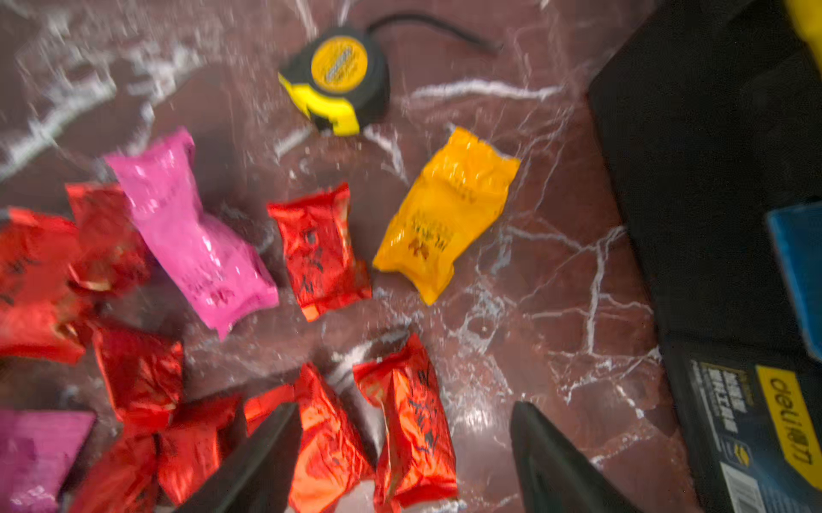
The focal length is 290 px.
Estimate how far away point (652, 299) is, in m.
0.22
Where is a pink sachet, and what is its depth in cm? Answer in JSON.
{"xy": [212, 264], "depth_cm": 18.6}
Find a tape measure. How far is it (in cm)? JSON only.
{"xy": [335, 81], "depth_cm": 20.7}
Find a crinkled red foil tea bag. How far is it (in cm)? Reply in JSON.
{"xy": [326, 273], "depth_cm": 19.5}
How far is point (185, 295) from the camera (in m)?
0.20
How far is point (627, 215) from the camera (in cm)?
22.9
